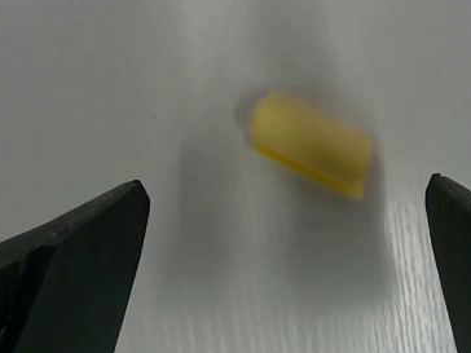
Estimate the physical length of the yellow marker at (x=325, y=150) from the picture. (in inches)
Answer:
Approx. 1.6 inches.
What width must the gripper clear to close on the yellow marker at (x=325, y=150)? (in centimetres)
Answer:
Approx. 2.0 centimetres.
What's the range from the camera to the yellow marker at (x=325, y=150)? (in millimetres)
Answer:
Approx. 161 millimetres.
